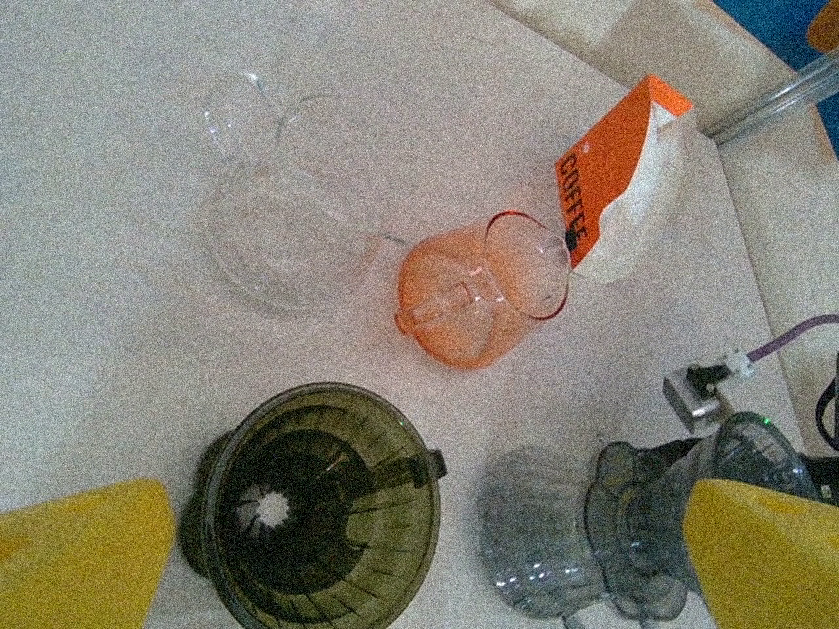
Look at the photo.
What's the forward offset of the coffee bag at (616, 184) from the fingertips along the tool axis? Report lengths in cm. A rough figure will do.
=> 38
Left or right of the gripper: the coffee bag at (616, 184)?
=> right
